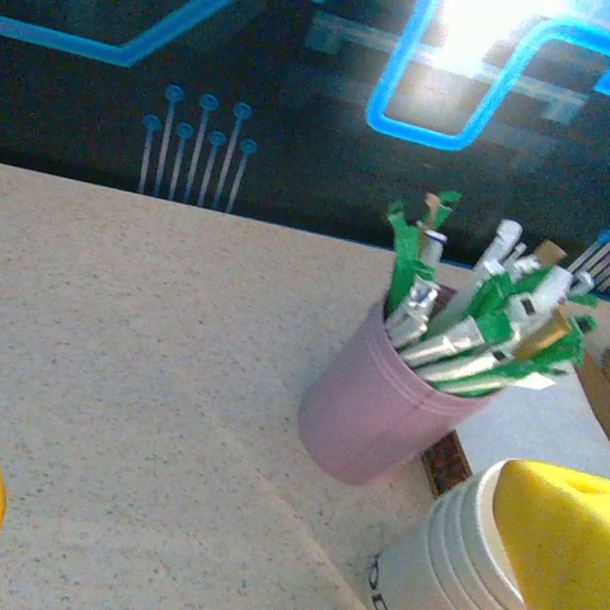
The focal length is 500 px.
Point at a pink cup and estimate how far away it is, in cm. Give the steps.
Pixel: (371, 413)
Edge pixels: (330, 367), (425, 449)
Apparent size = sqrt((425 - 330)**2 + (449 - 367)**2) = 125 px
Actual size ~ 9.3 cm
Distance = focal length * actual size / apparent size = 500 * 9.3 / 125 = 37.2 cm
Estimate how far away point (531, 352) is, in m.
0.277
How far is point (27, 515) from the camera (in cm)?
34.4
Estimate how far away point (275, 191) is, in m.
0.610
